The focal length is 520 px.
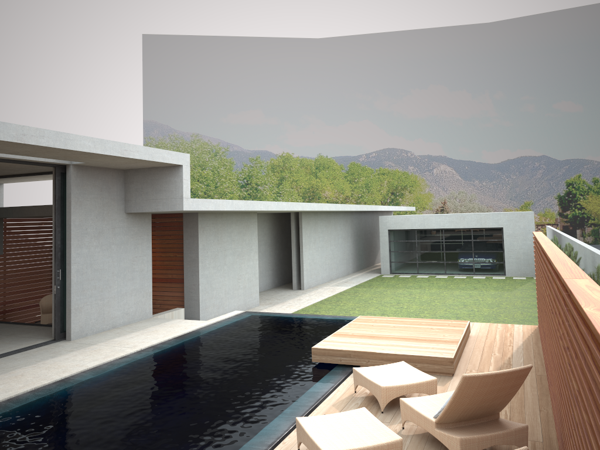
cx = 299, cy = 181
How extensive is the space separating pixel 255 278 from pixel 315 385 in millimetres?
9773

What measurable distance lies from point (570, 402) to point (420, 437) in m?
2.18

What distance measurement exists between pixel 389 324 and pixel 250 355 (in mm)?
2497

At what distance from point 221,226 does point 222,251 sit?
0.71 metres

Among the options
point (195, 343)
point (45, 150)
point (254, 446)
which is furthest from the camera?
point (195, 343)

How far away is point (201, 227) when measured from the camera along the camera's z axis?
13608mm

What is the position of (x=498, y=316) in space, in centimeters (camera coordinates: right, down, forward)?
(522, 356, 1364)

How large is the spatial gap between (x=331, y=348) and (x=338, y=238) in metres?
16.5

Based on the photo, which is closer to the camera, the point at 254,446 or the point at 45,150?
the point at 254,446

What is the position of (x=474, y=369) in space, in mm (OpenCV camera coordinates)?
(2380, 2565, 7068)

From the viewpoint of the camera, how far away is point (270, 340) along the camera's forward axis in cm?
912

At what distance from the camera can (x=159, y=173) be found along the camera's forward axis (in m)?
10.7

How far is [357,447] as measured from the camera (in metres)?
4.17

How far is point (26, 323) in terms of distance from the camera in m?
11.1

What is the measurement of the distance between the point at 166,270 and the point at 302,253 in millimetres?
6879

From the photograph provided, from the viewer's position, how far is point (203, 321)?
10.9m

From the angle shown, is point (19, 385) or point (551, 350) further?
point (19, 385)

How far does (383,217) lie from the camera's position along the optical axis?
24.8 meters

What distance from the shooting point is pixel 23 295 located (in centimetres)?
1455

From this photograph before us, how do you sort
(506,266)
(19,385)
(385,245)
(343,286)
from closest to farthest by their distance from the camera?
(19,385) < (343,286) < (506,266) < (385,245)

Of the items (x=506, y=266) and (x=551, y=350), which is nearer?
(x=551, y=350)

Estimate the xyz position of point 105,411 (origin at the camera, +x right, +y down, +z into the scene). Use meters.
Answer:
(-2.23, 2.63, 5.94)

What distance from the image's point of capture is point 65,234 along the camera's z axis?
32.2 feet
